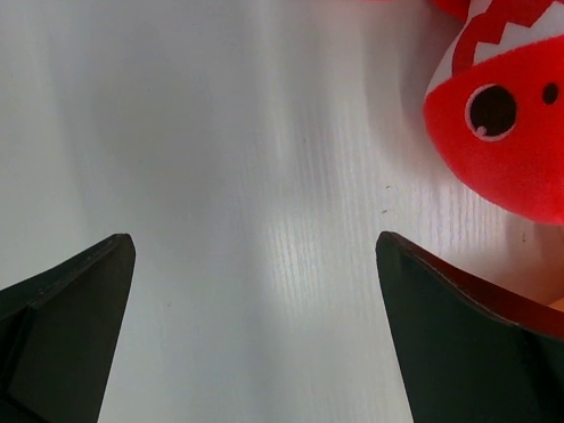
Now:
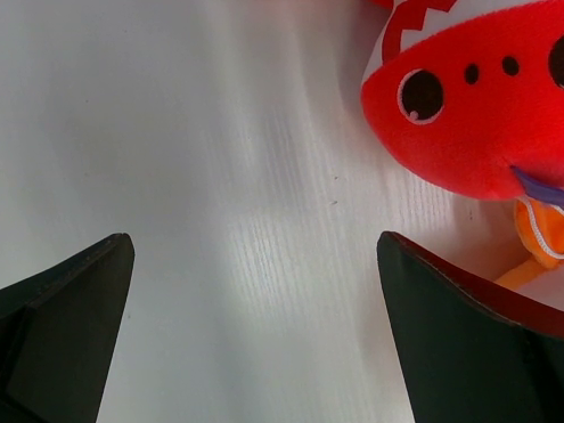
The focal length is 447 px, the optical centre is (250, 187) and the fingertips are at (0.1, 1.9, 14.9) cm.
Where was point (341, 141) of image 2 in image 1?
[397, 151]
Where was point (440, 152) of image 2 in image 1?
[505, 171]
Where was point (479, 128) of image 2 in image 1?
[552, 150]
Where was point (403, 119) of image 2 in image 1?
[470, 133]
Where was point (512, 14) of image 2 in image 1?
out of view
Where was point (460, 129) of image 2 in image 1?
[531, 149]
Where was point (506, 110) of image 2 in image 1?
out of view
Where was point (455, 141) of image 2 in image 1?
[523, 161]
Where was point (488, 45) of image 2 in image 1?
out of view
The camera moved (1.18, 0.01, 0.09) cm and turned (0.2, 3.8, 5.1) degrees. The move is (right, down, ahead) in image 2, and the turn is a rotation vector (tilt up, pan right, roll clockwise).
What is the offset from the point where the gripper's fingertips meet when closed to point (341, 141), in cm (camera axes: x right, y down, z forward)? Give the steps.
Match in image 1: (397, 151)
Lens distortion: small
Corrected for the turn = (397, 151) rotated by (-0.2, -3.8, -5.1) degrees = (361, 142)
Disparity in x = 361 - 341 = 20 px
Pixels from centre = 361 - 250 = 111 px
Depth = (focal length × move right - pixels from centre × move ahead) / disparity = (447 × 1.18 - 111 × 0.09) / 20 = (527.46 - 9.99) / 20 = 517.47 / 20 = 25.9 cm
Right of the camera = (x - centre x) × depth / focal length = (341 - 250) × 25.9 / 447 = 5.3 cm
Down from the camera = (y - centre y) × depth / focal length = (141 - 187) × 25.9 / 447 = -2.7 cm
Offset = (right, down, depth) - fingertips = (5.3, -2.7, 25.9) - (0.1, 1.9, 14.9) = (5.2, -4.6, 11.0) cm
Is that point where the fingertips would close? no
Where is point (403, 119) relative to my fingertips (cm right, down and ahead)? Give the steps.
Match in image 1: (470, 133)
Lens distortion: small
Corrected for the turn = (470, 133) rotated by (-0.2, -3.8, -5.1) degrees = (429, 119)
Disparity in x = 429 - 403 = 26 px
Pixels from centre = 429 - 250 = 179 px
Depth = (focal length × move right - pixels from centre × move ahead) / disparity = (447 × 1.18 - 179 × 0.09) / 26 = (527.46 - 16.11) / 26 = 511.35 / 26 = 19.7 cm
Right of the camera = (x - centre x) × depth / focal length = (403 - 250) × 19.7 / 447 = 6.7 cm
Down from the camera = (y - centre y) × depth / focal length = (119 - 187) × 19.7 / 447 = -3.0 cm
Offset = (right, down, depth) - fingertips = (6.7, -3.0, 19.7) - (0.1, 1.9, 14.9) = (6.6, -4.9, 4.8) cm
Is that point where the fingertips would close? no
